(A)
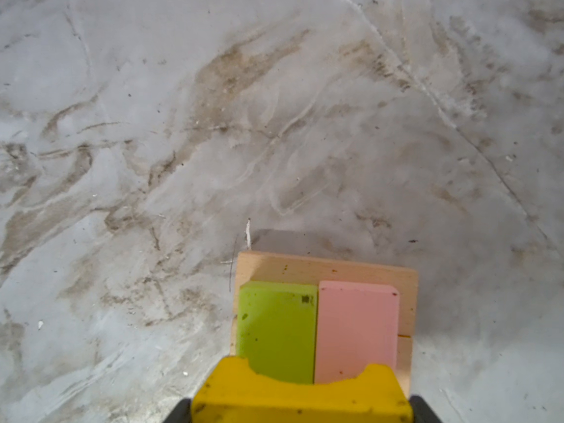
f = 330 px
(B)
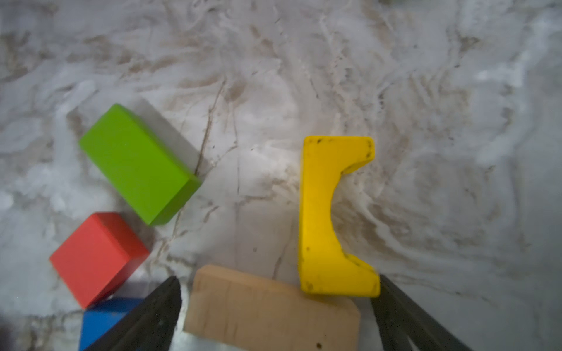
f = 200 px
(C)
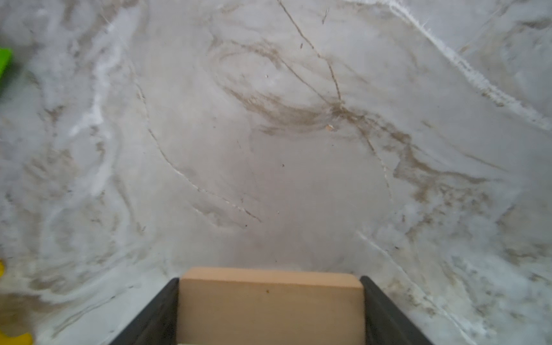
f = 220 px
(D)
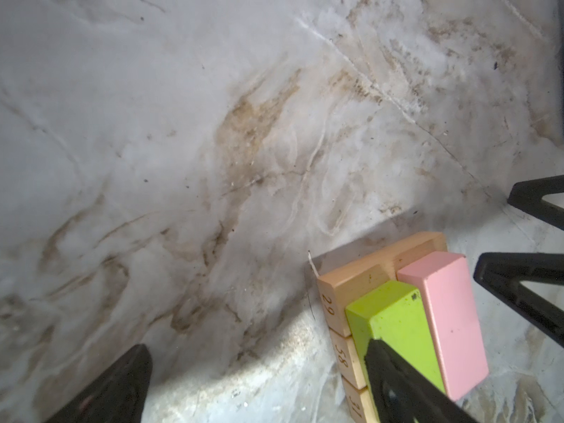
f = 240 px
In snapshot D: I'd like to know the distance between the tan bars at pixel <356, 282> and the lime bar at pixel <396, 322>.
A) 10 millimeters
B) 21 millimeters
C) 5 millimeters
B) 21 millimeters
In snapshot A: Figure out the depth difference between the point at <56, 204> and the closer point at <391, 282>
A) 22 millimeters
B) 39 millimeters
B) 39 millimeters
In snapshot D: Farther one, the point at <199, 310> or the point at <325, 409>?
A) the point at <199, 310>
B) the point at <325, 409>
B) the point at <325, 409>
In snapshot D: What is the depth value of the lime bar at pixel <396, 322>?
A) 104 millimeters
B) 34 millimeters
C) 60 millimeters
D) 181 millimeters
A) 104 millimeters
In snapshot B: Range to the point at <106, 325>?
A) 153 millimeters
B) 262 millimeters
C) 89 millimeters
C) 89 millimeters
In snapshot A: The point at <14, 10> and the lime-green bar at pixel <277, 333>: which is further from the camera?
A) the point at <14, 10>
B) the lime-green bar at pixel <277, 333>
A) the point at <14, 10>
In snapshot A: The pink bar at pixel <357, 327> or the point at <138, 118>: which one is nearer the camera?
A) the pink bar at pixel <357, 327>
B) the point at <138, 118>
A) the pink bar at pixel <357, 327>
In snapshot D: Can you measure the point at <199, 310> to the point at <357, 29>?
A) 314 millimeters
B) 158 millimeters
B) 158 millimeters
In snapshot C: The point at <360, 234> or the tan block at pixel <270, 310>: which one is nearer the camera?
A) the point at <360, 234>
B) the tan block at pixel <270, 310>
B) the tan block at pixel <270, 310>
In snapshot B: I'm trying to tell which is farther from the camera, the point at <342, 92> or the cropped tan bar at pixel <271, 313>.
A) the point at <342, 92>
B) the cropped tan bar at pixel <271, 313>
A) the point at <342, 92>
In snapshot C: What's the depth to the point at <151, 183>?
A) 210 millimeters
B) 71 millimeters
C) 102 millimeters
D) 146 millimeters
D) 146 millimeters
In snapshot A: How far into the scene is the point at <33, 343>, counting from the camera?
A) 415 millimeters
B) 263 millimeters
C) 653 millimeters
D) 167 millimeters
D) 167 millimeters
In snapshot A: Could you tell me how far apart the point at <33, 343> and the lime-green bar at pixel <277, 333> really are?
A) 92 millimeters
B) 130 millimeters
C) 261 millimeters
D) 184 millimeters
B) 130 millimeters
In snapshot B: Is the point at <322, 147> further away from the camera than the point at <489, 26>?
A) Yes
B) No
B) No
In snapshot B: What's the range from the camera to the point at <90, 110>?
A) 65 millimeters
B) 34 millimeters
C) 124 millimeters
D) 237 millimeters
C) 124 millimeters
